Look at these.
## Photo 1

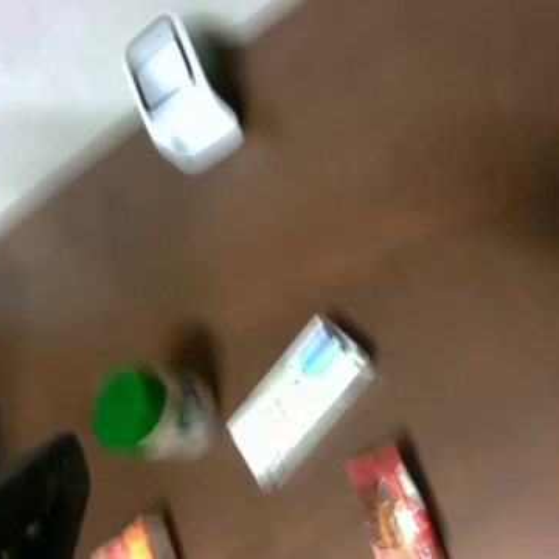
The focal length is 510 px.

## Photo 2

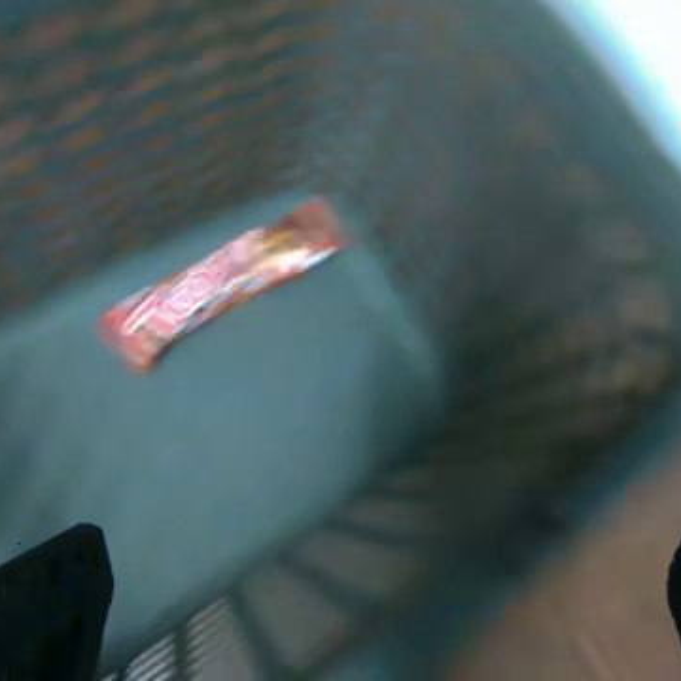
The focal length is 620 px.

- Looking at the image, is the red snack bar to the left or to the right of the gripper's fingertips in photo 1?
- Right
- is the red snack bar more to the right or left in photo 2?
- Left
